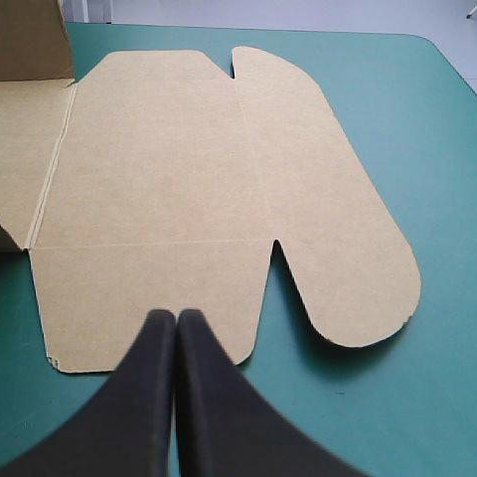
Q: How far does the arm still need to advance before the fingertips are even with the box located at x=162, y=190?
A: 11.7 inches more.
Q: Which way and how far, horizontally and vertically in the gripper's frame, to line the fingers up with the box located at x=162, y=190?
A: Move the gripper 0.3 inches left and 2.2 inches down.
